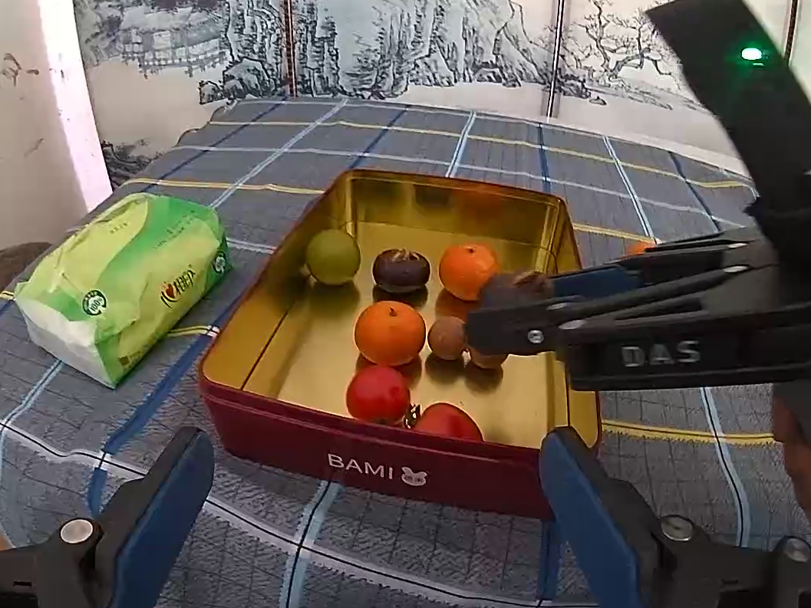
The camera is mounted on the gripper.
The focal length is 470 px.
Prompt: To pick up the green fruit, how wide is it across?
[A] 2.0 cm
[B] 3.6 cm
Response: B

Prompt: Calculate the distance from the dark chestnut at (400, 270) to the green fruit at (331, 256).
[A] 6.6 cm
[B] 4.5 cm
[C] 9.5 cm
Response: B

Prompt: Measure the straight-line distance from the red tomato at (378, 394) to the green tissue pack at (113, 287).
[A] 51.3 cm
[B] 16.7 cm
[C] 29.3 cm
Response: B

